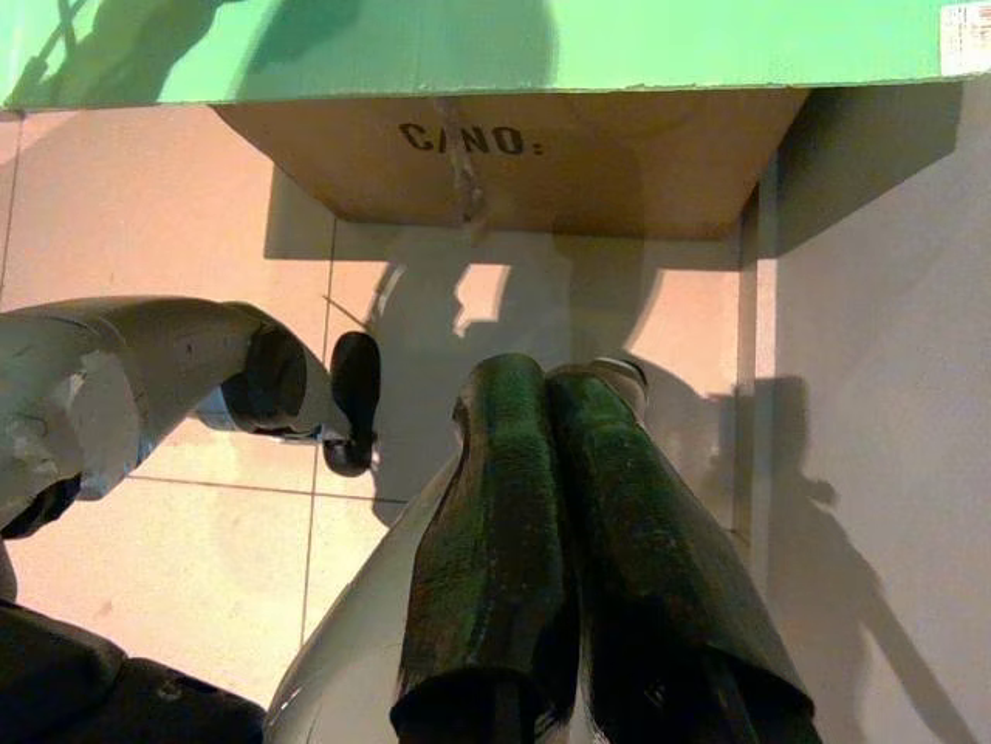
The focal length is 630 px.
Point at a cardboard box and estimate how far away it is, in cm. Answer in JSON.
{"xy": [527, 165], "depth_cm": 50.4}
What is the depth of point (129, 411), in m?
0.30
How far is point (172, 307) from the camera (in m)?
0.36
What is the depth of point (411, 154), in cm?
51.4
